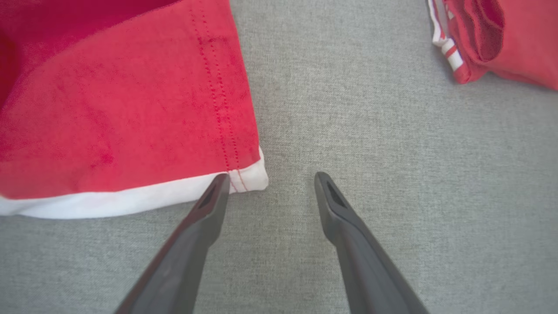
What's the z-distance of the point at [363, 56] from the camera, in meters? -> Roughly 0.140 m.
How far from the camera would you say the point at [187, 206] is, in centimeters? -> The point at [187, 206] sits about 11.5 cm away.
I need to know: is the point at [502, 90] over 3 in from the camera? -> Yes.
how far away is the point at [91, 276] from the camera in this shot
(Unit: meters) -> The camera is 0.103 m from the point at [91, 276].
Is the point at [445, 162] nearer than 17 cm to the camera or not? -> Yes.
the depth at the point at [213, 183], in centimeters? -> About 10.0 cm.
